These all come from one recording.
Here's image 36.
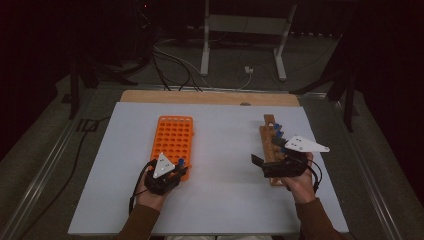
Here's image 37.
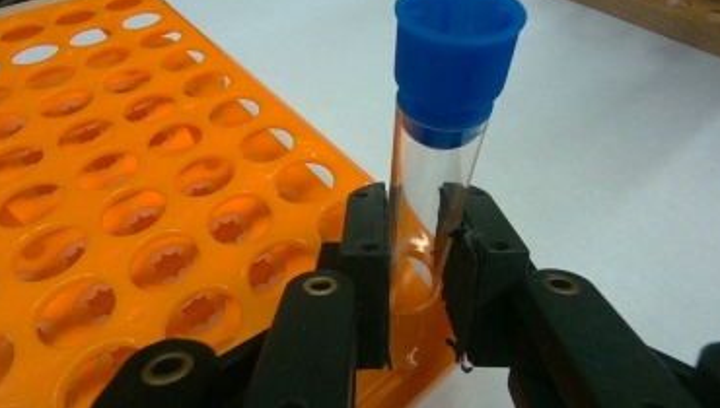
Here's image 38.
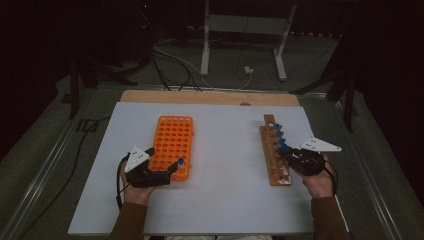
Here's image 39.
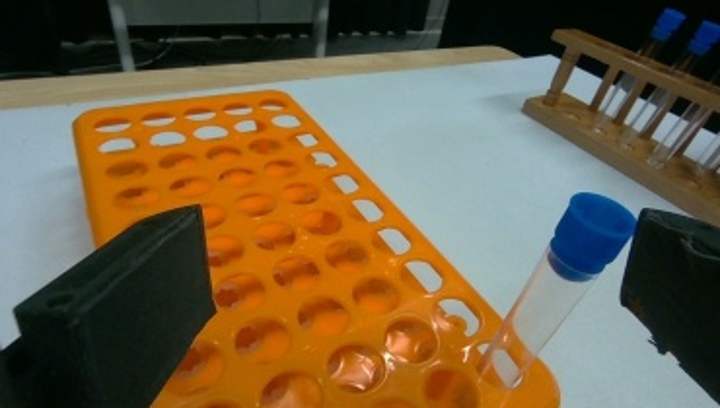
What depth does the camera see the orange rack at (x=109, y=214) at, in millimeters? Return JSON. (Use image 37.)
{"value_mm": 126}
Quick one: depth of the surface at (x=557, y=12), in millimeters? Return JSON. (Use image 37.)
{"value_mm": 302}
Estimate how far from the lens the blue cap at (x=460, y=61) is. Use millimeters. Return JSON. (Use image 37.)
{"value_mm": 49}
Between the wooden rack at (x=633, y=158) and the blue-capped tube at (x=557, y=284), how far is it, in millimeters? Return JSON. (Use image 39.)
{"value_mm": 322}
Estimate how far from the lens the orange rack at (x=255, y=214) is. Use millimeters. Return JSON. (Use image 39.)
{"value_mm": 191}
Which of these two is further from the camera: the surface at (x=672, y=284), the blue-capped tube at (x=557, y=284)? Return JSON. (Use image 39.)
{"value": "blue-capped tube at (x=557, y=284)"}
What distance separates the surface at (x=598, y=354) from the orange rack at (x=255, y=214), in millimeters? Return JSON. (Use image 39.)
{"value_mm": 186}
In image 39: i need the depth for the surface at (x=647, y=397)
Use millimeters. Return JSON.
{"value_mm": 196}
